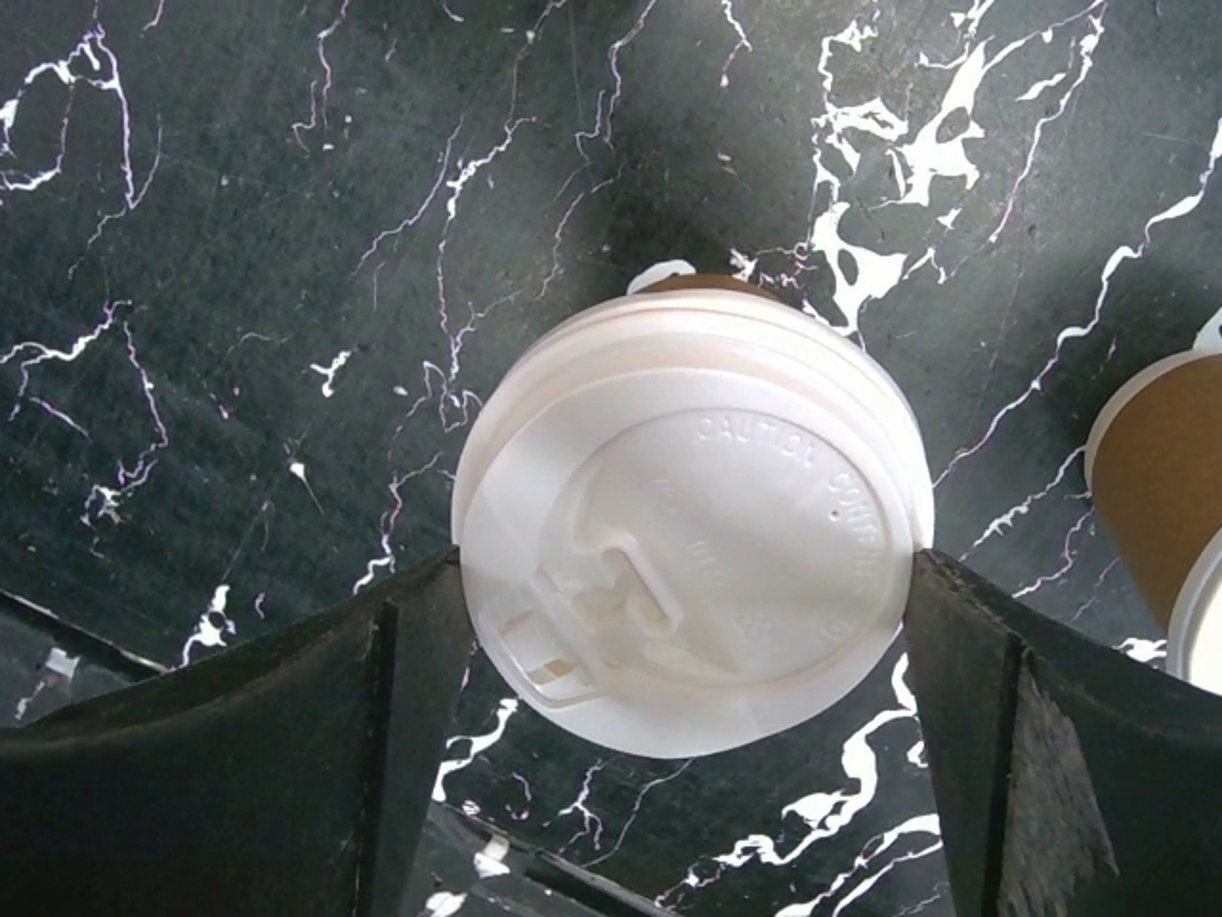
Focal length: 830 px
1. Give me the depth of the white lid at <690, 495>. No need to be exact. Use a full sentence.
The image puts the white lid at <690, 495> at a depth of 131 mm.
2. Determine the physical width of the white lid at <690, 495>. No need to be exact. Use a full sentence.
A gripper closing on the white lid at <690, 495> needs an opening of about 78 mm.
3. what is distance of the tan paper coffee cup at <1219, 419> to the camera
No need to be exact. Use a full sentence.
The estimated depth of the tan paper coffee cup at <1219, 419> from the camera is 190 mm.
